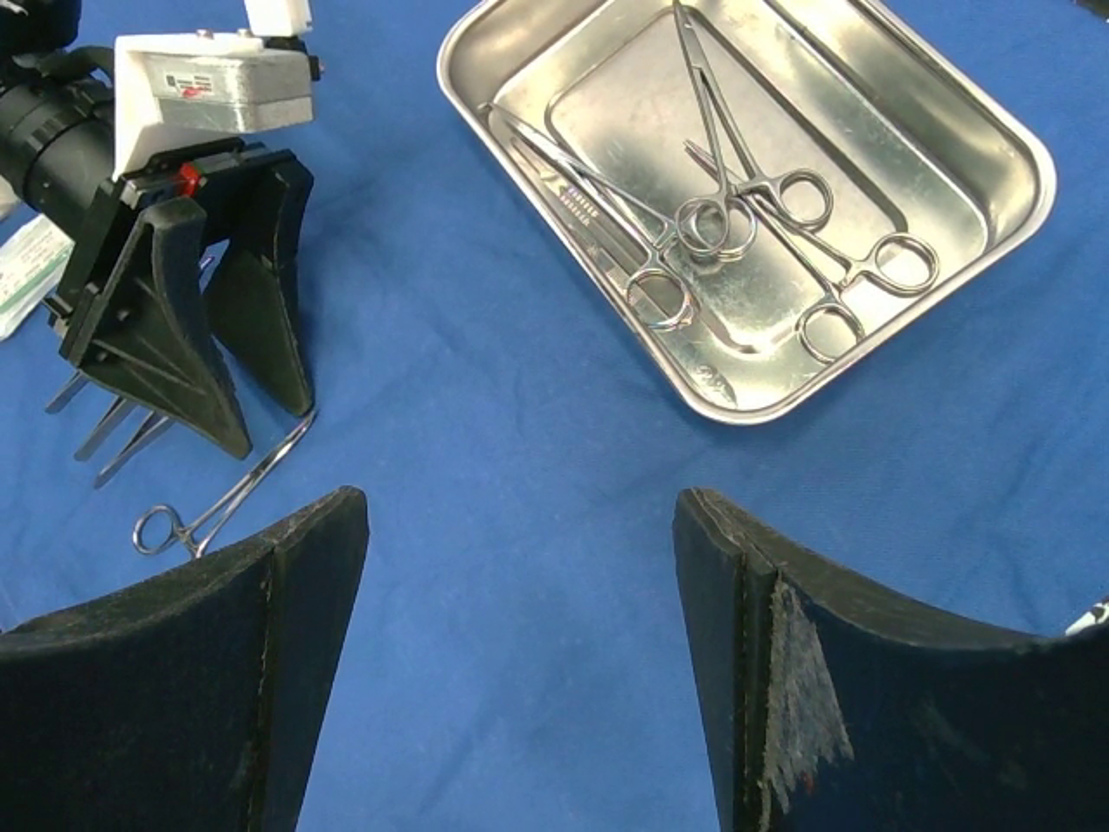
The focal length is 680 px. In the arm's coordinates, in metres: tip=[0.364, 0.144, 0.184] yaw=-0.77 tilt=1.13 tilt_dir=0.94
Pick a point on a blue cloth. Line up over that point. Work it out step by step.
Blue cloth: at (513, 685)
Spot straight below the gripper: (629, 540)
Error right in the image ~ -0.053 m
Error up in the image ~ -0.061 m
Image right, in the arm's axes = (cos(yaw), sin(yaw)) = (cos(-0.77), sin(-0.77)) = (0.718, -0.696)
Image up, in the arm's axes = (-sin(yaw), cos(yaw)) = (0.696, 0.718)
Move = error right * image right + error up * image up = -0.053 * (0.718, -0.696) + (-0.061) * (0.696, 0.718) = (-0.081, -0.007) m
New position = tip + move = (0.364, 0.144) + (-0.081, -0.007) = (0.283, 0.137) m
Length of the move = sqrt((-0.081)**2 + (-0.007)**2) = 0.081 m
Lined up already (within 0.02 m)? 0.081 >= 0.02, so no
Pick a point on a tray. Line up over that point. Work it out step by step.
Tray: at (837, 94)
Spot straight below the gripper: (629, 540)
Error right in the image ~ 0.105 m
Error up in the image ~ 0.199 m
Image right, in the arm's axes = (cos(yaw), sin(yaw)) = (cos(-0.77), sin(-0.77)) = (0.718, -0.696)
Image up, in the arm's axes = (-sin(yaw), cos(yaw)) = (0.696, 0.718)
Move = error right * image right + error up * image up = 0.105 * (0.718, -0.696) + 0.199 * (0.696, 0.718) = (0.214, 0.070) m
New position = tip + move = (0.364, 0.144) + (0.214, 0.070) = (0.578, 0.214) m
Length of the move = sqrt(0.214**2 + 0.070**2) = 0.225 m
Lined up already (within 0.02 m)? 0.225 >= 0.02, so no
